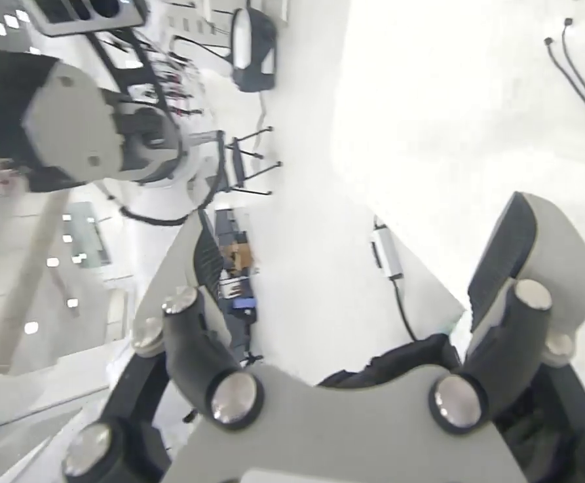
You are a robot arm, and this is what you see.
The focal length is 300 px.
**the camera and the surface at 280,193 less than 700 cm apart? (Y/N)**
Y.

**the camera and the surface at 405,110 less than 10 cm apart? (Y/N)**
N.

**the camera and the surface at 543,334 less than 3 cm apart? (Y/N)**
N.

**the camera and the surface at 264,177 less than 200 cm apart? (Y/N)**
N.

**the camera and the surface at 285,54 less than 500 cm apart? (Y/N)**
Y.

